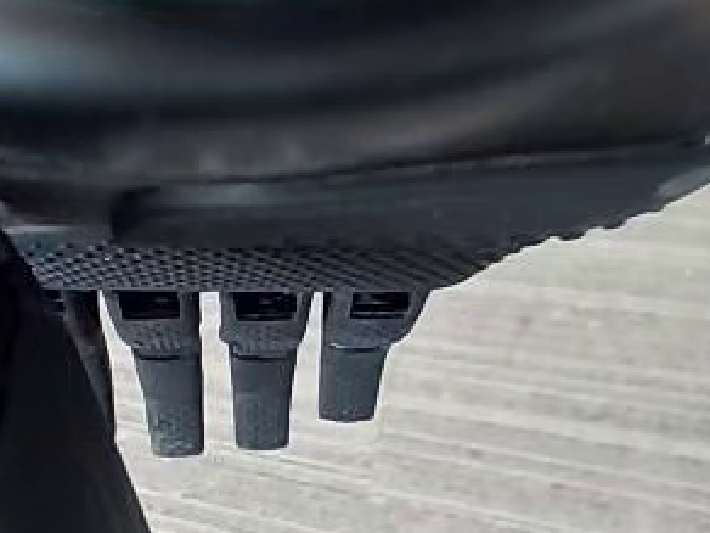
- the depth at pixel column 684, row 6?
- 2.5 inches.
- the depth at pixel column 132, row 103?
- 2.2 inches.
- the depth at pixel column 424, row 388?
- 26.4 inches.
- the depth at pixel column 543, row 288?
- 27.2 inches.
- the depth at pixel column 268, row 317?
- 5.4 inches.
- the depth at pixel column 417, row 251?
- 3.5 inches.
